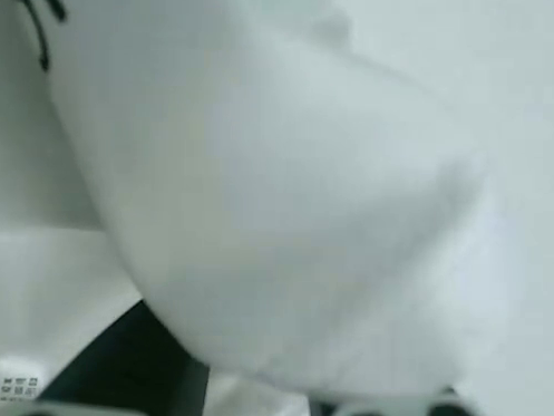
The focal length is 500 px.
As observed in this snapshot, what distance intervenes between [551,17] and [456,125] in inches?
1.59

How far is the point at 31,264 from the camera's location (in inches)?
6.07

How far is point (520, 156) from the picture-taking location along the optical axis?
16.4 centimetres

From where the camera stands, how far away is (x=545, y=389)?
20.2 cm

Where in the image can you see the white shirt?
[287,204]

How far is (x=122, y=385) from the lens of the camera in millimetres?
95

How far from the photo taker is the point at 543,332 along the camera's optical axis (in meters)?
0.19

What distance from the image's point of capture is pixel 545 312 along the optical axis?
18.4 cm

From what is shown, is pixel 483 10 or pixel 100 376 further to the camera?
pixel 483 10

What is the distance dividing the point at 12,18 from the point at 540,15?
148 millimetres

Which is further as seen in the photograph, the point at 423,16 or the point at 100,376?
the point at 423,16

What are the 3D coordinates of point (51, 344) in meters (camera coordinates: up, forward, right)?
(-0.044, 0.165, -0.073)

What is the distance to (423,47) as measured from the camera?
0.15m

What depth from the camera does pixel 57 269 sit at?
0.512 ft

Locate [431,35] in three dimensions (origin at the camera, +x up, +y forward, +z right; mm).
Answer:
(50, 145, 45)

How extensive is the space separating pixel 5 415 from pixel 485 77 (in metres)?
0.15

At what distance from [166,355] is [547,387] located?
16.5 centimetres
